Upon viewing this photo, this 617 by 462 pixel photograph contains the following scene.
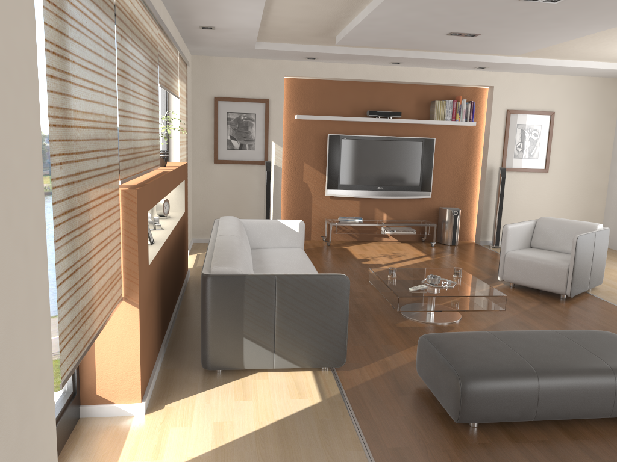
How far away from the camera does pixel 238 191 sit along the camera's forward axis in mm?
7394

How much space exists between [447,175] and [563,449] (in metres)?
5.75

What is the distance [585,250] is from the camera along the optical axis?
5.23m

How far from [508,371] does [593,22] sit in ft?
10.7

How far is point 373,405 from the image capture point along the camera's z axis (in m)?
3.03

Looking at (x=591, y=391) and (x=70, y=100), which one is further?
(x=591, y=391)

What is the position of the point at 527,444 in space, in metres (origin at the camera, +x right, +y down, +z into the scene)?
(1.10, 1.08, 2.69)

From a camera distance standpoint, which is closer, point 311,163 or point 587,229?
point 587,229

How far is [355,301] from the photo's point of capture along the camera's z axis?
4.97 metres

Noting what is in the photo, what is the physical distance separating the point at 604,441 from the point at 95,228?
2682mm

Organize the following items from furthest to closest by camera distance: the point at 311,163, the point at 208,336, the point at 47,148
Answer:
the point at 311,163 > the point at 208,336 > the point at 47,148

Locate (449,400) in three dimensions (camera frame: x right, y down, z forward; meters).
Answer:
(0.74, 0.89, 2.82)

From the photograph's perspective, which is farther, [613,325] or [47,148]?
[613,325]

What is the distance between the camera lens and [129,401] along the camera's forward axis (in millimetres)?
2836

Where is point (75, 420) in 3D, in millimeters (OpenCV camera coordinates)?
(-1185, 967, 2718)

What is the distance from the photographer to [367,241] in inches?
313

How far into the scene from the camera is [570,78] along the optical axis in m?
7.75

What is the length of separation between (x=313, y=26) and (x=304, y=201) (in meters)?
2.94

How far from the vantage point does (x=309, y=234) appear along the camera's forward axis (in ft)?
25.9

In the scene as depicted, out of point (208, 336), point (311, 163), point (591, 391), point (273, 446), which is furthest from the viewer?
point (311, 163)

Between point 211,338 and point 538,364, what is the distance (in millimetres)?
1861

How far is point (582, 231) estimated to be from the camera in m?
5.61

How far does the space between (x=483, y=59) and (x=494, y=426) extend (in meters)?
5.17
